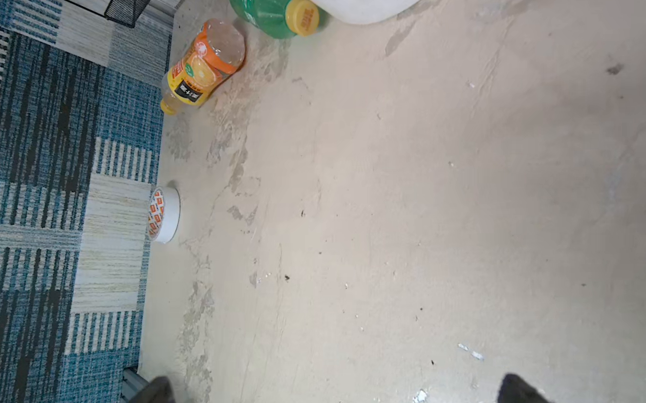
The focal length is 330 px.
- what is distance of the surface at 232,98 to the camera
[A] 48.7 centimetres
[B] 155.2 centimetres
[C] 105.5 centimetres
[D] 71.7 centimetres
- [A]
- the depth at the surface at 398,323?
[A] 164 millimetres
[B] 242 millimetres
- [B]
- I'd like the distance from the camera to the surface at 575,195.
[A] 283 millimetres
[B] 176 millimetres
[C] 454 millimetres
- [B]
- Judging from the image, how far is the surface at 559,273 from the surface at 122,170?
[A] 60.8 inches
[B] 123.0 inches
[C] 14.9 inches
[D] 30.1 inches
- [D]
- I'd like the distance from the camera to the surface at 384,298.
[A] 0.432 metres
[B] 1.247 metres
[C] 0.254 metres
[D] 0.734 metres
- [C]
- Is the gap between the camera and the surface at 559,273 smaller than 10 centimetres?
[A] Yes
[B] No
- [B]
